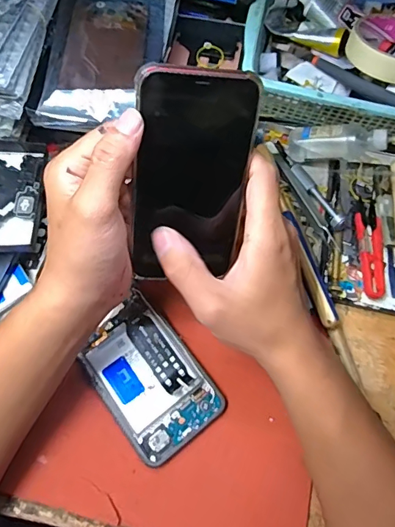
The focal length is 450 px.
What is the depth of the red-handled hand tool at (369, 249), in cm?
43.4
